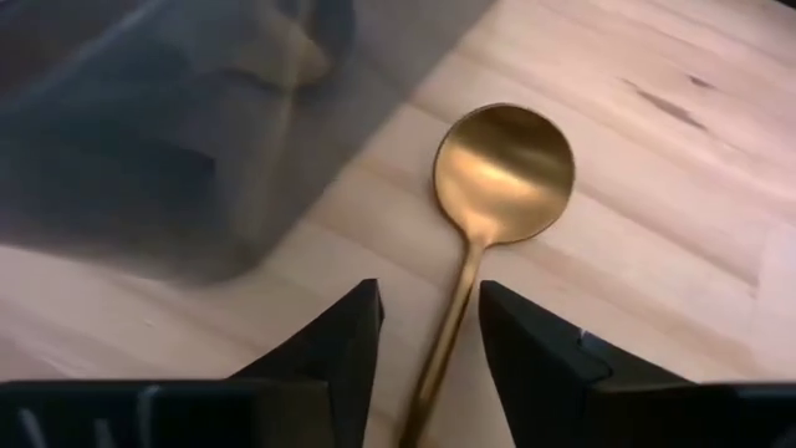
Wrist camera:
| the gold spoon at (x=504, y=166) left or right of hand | right |
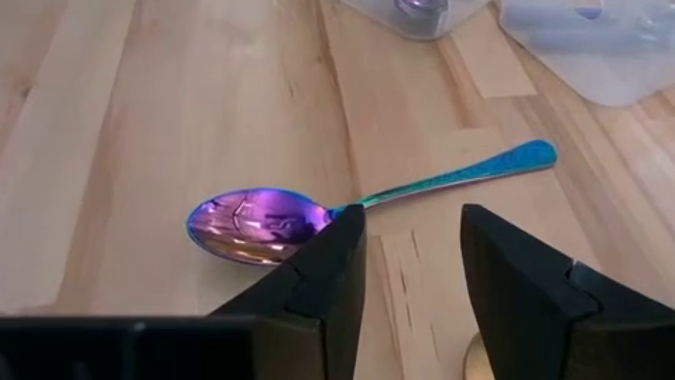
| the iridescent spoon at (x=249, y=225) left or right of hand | left |
